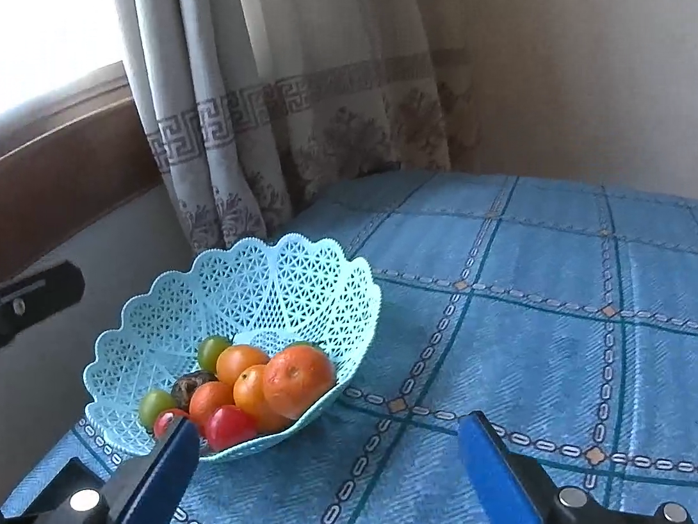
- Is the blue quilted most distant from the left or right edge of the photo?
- left
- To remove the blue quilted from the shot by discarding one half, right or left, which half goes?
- right
